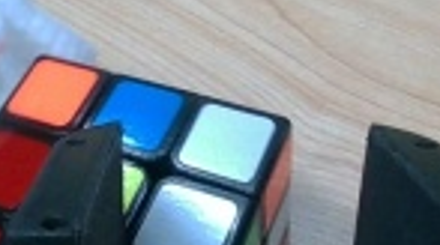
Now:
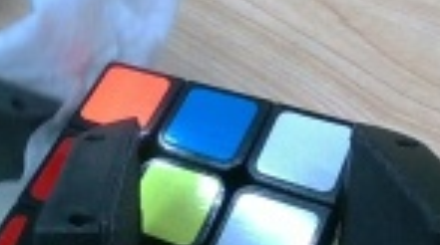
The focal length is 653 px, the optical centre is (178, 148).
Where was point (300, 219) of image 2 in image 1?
[221, 209]
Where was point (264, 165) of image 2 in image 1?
[187, 156]
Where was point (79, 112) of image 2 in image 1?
[5, 107]
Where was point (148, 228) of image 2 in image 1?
hidden
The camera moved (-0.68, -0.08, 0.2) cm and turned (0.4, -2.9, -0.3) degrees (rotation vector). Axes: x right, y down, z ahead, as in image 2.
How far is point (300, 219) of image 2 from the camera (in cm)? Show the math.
Same point in image 1: (221, 209)
Lens distortion: small
With the camera's turn undone = (221, 209) rotated by (-0.4, 2.9, 0.3) degrees = (254, 214)
Parallax in x = 254 − 300 = -46 px
Pixels from centre = 254 − 178 = 76 px
Depth = (focal length × move right − pixels from centre × move ahead) / parallax = (653 × (-0.68) − 76 × 0.2) / (-46) = (-444.04 − 15.2) / (-46) = -459.24 / (-46) = 10.0 cm
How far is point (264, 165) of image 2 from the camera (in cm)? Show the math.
Same point in image 1: (187, 156)
Lens distortion: small
With the camera's turn undone = (187, 156) rotated by (-0.4, 2.9, 0.3) degrees = (220, 161)
Parallax in x = 220 − 264 = -44 px
Pixels from centre = 220 − 178 = 42 px
Depth = (focal length × move right − pixels from centre × move ahead) / parallax = (653 × (-0.68) − 42 × 0.2) / (-44) = (-444.04 − 8.4) / (-44) = -452.44 / (-44) = 10.3 cm
